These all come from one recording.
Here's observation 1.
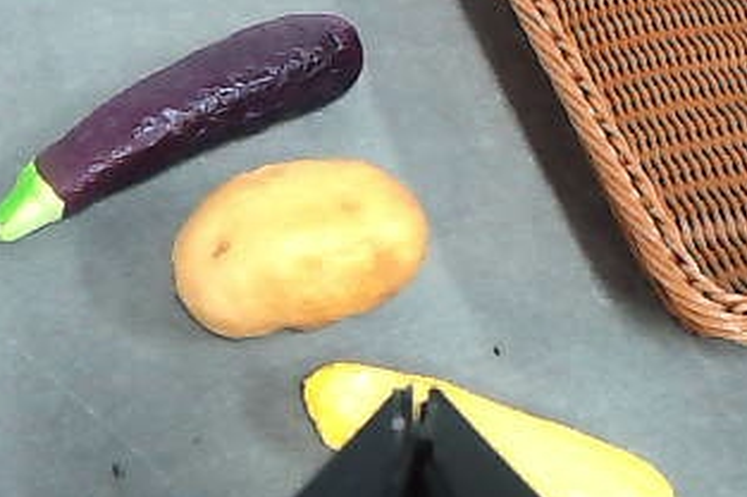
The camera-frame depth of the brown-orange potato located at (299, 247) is 37.9 centimetres.
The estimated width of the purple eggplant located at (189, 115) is 3.7 centimetres.
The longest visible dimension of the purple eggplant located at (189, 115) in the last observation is 15.8 centimetres.
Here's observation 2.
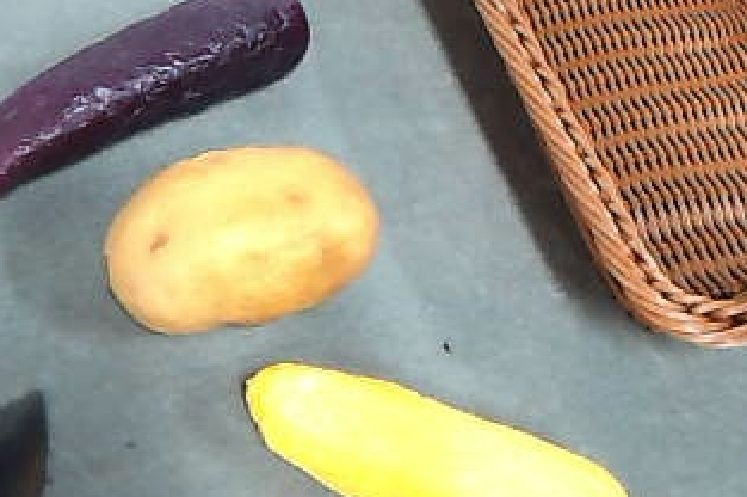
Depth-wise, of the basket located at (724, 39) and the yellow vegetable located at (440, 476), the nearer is the yellow vegetable.
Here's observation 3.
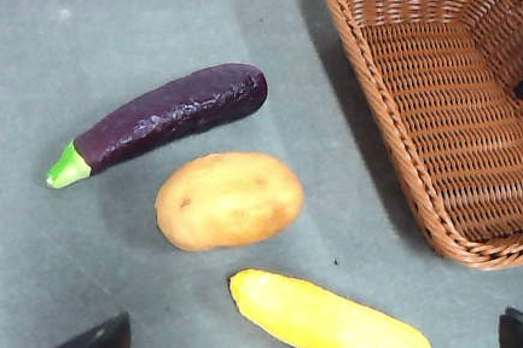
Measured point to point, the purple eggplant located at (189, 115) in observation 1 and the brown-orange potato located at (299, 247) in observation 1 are 9.1 centimetres apart.
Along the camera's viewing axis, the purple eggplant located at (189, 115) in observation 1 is 43.5 centimetres out.
